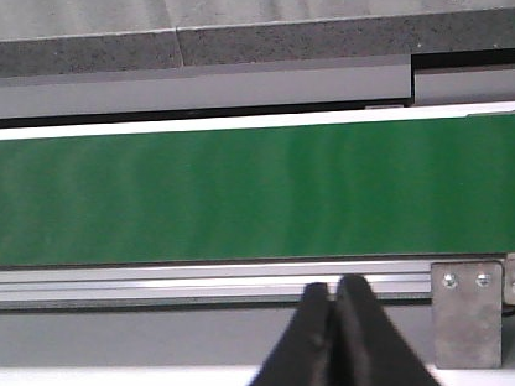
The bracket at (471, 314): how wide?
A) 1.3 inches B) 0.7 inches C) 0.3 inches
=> A)
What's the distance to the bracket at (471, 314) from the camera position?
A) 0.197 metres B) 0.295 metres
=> B)
